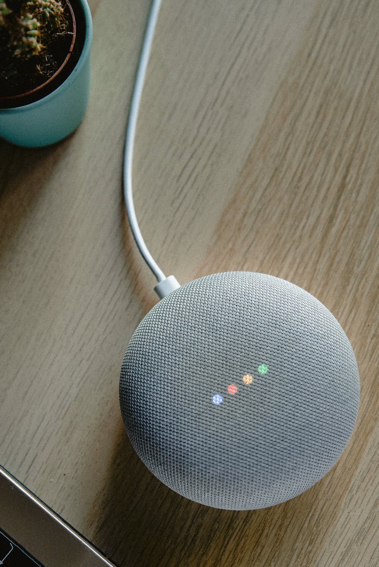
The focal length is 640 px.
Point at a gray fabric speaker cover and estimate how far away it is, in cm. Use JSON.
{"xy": [239, 391], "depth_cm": 25.5}
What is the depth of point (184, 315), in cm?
27.2
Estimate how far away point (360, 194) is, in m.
0.34
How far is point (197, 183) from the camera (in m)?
0.34
